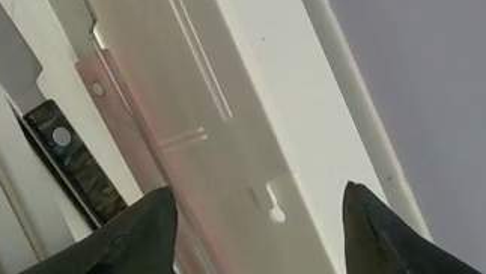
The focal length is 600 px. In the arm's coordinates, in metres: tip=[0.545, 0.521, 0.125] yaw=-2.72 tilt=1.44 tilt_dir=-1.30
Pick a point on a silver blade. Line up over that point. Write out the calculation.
Silver blade: pixel (17, 68)
Spot straight below the gripper: (85, 254)
Error right in the image ≈ -0.037 m
Error up in the image ≈ 0.052 m
Image right, in the arm's axes = (cos(yaw), sin(yaw)) = (cos(-2.72), sin(-2.72)) = (-0.912, -0.409)
Image up, in the arm's axes = (-sin(yaw), cos(yaw)) = (0.409, -0.912)
Move = error right × image right + error up × image up = -0.037 × (-0.912, -0.409) + 0.052 × (0.409, -0.912) = (0.055, -0.032) m
New position = tip + move = (0.545, 0.521) + (0.055, -0.032) = (0.600, 0.489) m
Length of the move = √(0.055² + (-0.032)²) = 0.064 m
Lined up before moving (within 0.02 m)? 0.064 ≥ 0.02, so no
